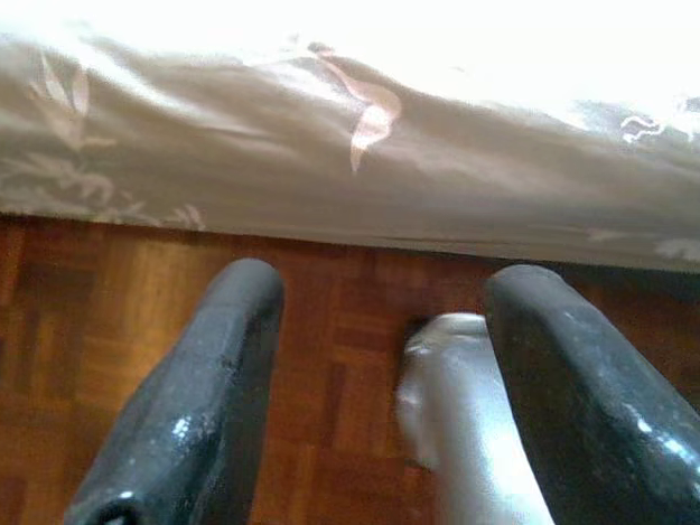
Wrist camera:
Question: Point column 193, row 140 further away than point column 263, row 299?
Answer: Yes

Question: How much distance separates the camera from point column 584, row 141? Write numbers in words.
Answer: Twenty-four centimetres

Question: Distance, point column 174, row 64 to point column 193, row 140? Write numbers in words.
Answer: Five centimetres

